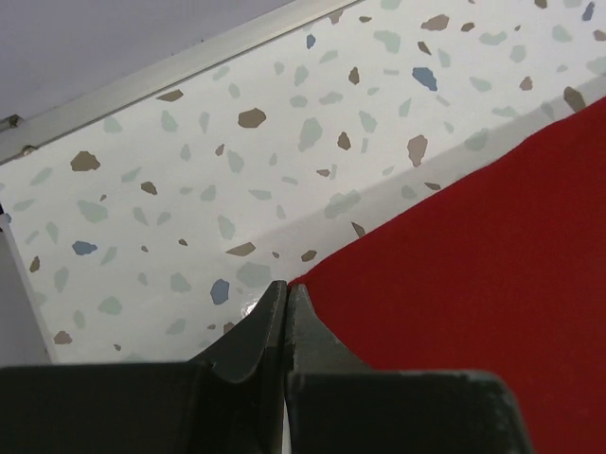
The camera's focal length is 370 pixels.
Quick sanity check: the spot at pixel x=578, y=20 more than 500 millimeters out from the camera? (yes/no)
No.
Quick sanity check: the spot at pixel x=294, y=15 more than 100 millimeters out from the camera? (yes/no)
Yes.
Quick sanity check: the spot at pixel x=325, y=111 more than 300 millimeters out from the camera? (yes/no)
No.
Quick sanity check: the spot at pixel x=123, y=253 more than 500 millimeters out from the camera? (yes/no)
No.
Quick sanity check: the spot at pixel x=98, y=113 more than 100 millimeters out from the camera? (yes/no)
Yes.
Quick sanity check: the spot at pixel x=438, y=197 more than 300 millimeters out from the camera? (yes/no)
No.
